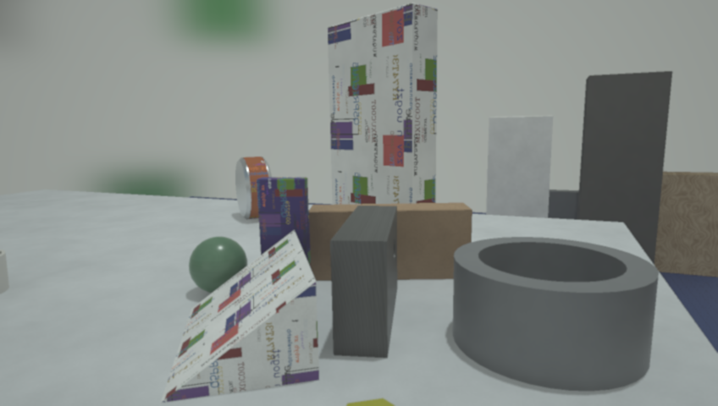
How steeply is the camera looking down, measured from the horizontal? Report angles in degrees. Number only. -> 10
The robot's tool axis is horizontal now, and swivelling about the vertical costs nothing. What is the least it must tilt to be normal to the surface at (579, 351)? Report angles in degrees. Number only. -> 0
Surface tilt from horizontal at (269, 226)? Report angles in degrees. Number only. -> 90
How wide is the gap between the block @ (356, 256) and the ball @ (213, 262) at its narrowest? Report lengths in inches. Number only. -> 3
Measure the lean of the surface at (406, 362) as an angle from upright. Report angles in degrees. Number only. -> 90
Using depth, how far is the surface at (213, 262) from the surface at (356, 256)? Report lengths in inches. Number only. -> 5
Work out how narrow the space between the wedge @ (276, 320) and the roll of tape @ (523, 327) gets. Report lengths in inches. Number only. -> 3
